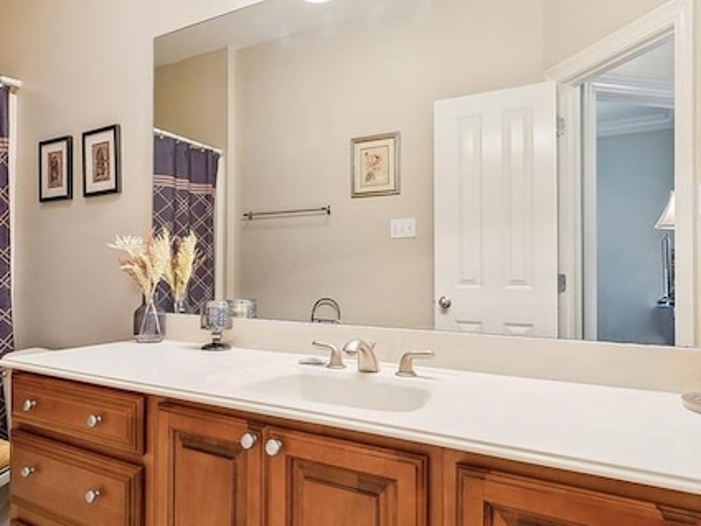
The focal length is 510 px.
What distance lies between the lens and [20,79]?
2283 mm

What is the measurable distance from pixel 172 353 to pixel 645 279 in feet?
4.24

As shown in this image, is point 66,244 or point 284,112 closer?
point 284,112

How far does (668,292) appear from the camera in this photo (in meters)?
1.17

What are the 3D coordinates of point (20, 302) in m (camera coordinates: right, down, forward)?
(-1.59, 0.19, 2.30)

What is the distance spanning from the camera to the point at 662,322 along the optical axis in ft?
3.87

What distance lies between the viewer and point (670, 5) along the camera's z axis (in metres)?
1.17

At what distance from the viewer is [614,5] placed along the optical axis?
1261 mm

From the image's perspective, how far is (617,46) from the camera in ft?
4.11

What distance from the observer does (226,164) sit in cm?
177

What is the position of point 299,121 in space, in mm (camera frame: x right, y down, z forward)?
(-172, -465, 1653)

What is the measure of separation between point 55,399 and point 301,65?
1249mm

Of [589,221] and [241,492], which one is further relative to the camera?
[589,221]

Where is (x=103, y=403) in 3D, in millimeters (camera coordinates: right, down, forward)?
(-620, 350, 1209)

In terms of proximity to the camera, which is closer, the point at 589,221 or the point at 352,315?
the point at 589,221

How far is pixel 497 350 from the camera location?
133cm

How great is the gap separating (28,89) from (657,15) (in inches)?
96.2

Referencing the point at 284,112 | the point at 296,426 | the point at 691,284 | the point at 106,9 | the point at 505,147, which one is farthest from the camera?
the point at 106,9

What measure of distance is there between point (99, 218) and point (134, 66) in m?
0.63

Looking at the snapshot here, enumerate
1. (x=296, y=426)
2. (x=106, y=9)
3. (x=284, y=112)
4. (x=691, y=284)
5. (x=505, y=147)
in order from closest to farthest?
(x=296, y=426)
(x=691, y=284)
(x=505, y=147)
(x=284, y=112)
(x=106, y=9)

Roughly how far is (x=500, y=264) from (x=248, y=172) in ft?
2.93

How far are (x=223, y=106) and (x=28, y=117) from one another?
116cm

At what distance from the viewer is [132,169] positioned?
1.93 m
